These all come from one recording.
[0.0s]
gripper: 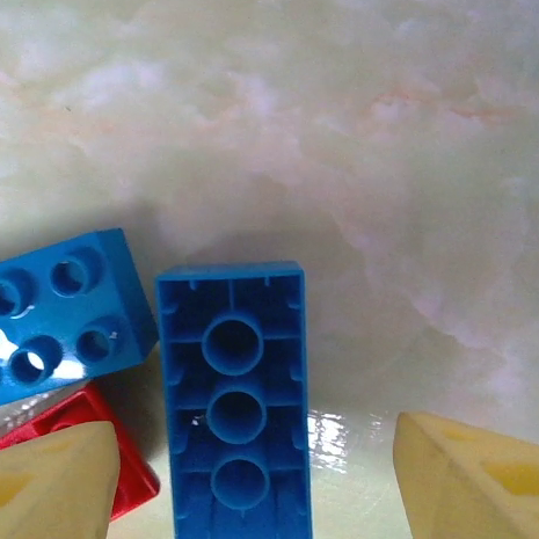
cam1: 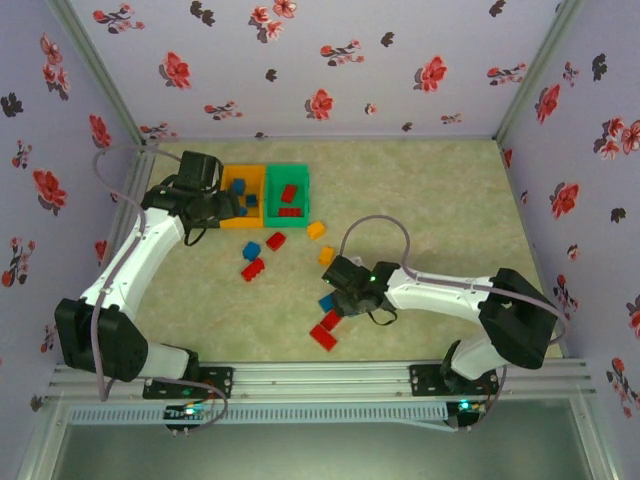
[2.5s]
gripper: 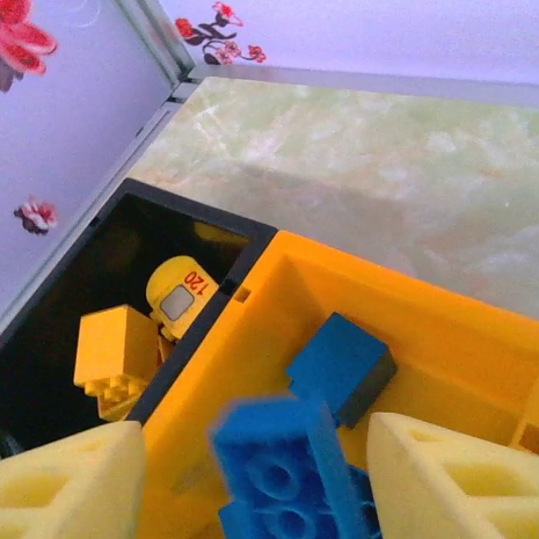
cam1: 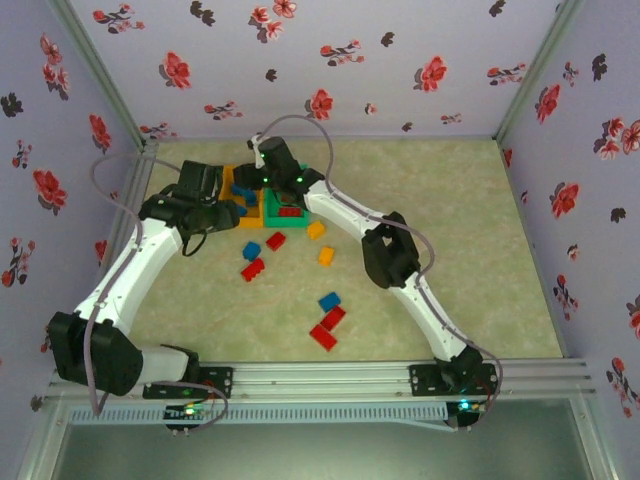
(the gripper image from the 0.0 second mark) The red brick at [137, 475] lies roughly 0.037 metres from the fingertips.
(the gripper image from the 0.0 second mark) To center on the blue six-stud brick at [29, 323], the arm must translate left.
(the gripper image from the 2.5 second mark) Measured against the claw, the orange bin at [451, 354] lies right.
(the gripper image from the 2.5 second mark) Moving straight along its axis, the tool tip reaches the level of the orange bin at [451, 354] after 0.077 metres.
